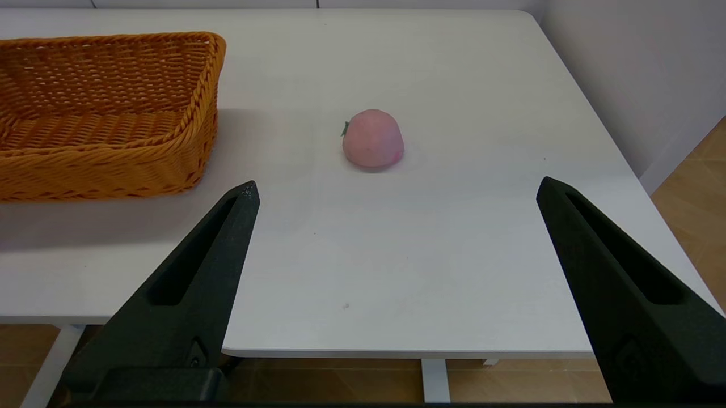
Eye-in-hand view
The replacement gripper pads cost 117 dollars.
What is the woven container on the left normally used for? It is normally used for holding or carrying things such as fruit or bread.
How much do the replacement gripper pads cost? 117 dollars
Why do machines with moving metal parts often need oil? Oil reduces friction and wear between the moving parts.
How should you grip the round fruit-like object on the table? Gently, around its sides
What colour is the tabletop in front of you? White
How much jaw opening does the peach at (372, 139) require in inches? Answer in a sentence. My estimate is 3 in.
